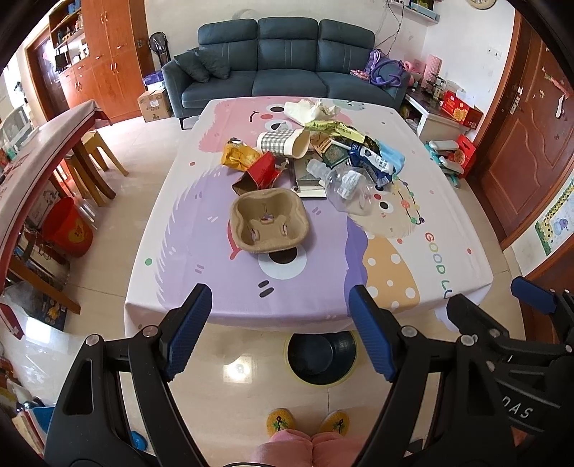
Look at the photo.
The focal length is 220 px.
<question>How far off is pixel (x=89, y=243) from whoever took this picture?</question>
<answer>about 101.7cm</answer>
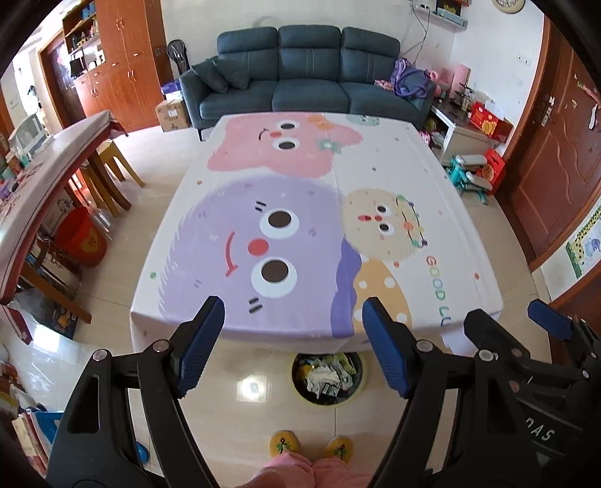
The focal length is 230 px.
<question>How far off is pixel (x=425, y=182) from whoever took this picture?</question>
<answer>about 49.7cm</answer>
